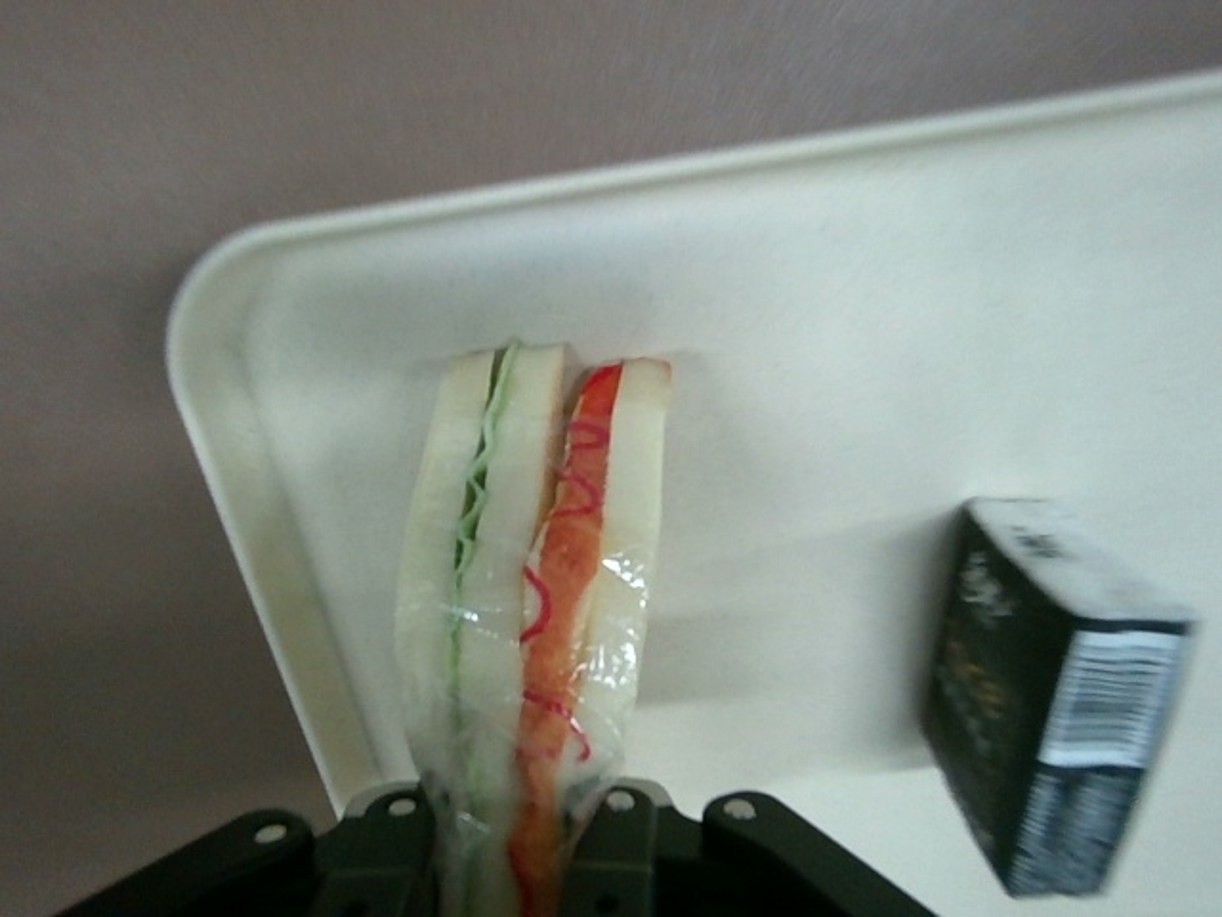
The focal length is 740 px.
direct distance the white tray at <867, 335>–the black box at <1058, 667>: 3 in
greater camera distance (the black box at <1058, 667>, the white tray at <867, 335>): The white tray
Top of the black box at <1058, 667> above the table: 2 in
